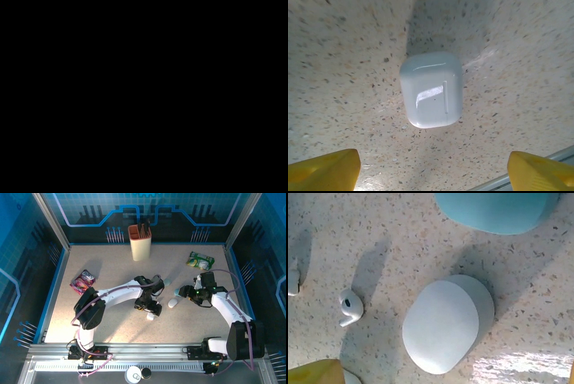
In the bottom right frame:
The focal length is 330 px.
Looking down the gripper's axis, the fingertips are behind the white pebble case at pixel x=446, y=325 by 7 cm.
